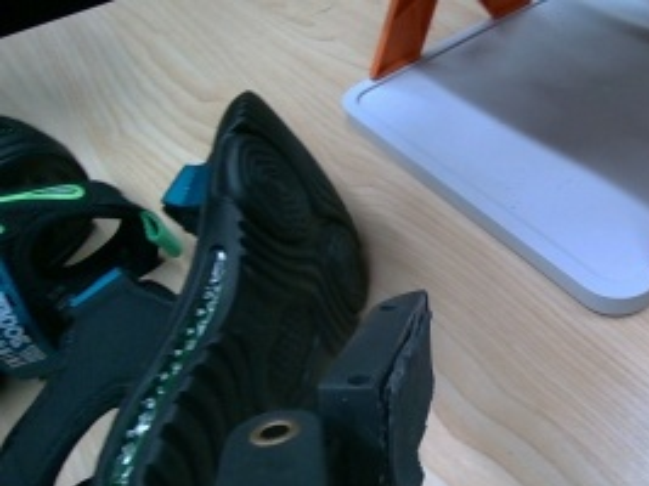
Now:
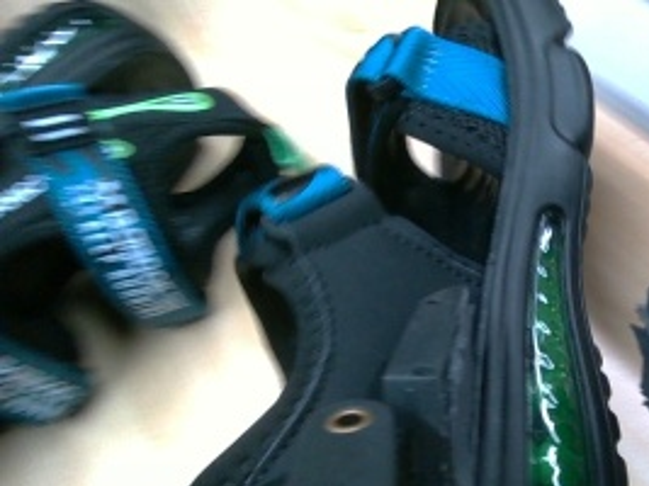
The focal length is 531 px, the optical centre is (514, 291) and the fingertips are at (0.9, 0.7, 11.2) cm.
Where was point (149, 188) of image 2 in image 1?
[15, 261]
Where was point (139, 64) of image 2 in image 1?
[27, 162]
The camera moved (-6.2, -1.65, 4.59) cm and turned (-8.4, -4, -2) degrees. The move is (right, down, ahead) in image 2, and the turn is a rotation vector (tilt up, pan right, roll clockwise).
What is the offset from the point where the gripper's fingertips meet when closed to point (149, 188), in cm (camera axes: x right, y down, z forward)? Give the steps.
Match in image 1: (15, 261)
Lens distortion: small
With the camera's turn undone = (15, 261) rotated by (8.4, 4, 2) degrees = (74, 170)
Disparity in x = 74 - 149 = -75 px
Pixels from centre = 74 - 514 = -440 px
Depth = (focal length * move right - pixels from centre * move ahead) / disparity = (531 * (-6.2) - (-440) * 4.59) / (-75) = (-3292.2 - (-2019.6)) / (-75) = -1272.6 / (-75) = 17.0 cm
Right of the camera ≈ -11.9 cm
Down from the camera ≈ -3.3 cm
Offset = (right, down, depth) - fingertips = (-11.9, -3.3, 17.0) - (0.9, 0.7, 11.2) = (-12.8, -4.0, 5.8) cm
Between the fingers? no
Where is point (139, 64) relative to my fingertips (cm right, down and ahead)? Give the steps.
Match in image 1: (27, 162)
Lens distortion: small
With the camera's turn undone = (27, 162) rotated by (8.4, 4, 2) degrees = (76, 70)
Disparity in x = 76 - 139 = -63 px
Pixels from centre = 76 - 514 = -438 px
Depth = (focal length * move right - pixels from centre * move ahead) / disparity = (531 * (-6.2) - (-438) * 4.59) / (-63) = (-3292.2 - (-2010.42)) / (-63) = -1281.78 / (-63) = 20.3 cm
Right of the camera ≈ -14.5 cm
Down from the camera ≈ -8.8 cm
Offset = (right, down, depth) - fingertips = (-14.5, -8.8, 20.3) - (0.9, 0.7, 11.2) = (-15.4, -9.5, 9.1) cm
Between the fingers? no
